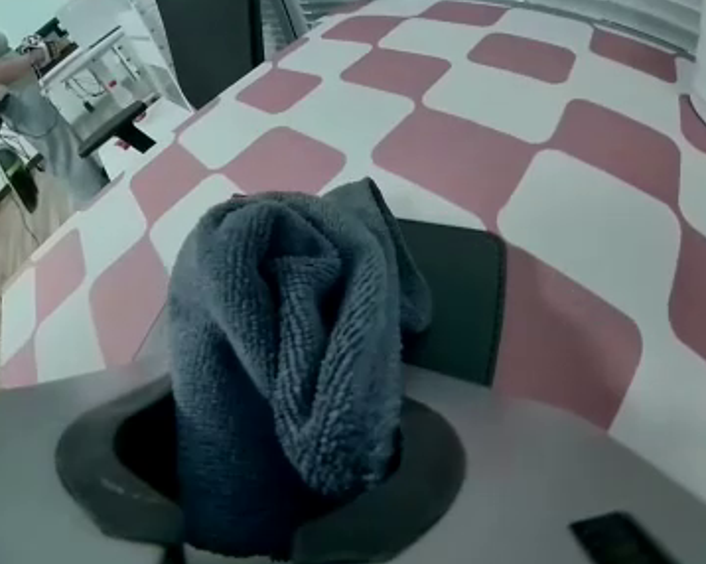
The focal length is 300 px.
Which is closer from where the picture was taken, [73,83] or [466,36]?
[466,36]

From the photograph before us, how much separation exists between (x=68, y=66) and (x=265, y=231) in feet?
5.493

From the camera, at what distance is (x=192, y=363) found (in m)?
0.065

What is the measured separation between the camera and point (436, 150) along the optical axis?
174mm

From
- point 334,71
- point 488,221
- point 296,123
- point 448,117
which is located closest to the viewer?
point 488,221

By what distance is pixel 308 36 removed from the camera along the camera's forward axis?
280 mm

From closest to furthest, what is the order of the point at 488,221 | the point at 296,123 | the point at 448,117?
the point at 488,221, the point at 448,117, the point at 296,123

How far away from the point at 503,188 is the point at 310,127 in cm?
13.9

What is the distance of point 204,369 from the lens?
0.211 ft

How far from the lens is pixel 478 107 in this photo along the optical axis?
184 mm

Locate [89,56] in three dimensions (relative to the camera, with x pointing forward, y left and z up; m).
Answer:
(0.715, 1.143, 0.970)

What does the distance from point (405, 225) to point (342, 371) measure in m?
0.089

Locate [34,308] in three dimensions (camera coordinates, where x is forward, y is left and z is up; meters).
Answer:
(0.165, 0.256, -0.044)

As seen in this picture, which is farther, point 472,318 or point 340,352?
point 472,318

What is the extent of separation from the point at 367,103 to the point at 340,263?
0.598 ft

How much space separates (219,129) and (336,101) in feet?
0.361

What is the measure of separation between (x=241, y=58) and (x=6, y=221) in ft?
10.551

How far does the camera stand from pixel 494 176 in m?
0.160

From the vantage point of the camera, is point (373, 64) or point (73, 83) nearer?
point (373, 64)

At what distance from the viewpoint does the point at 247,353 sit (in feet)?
0.215

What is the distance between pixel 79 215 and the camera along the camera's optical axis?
206 mm

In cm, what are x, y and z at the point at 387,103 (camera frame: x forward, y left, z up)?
(20.0, -3.2, 12.9)

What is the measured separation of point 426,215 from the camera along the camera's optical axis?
157 millimetres
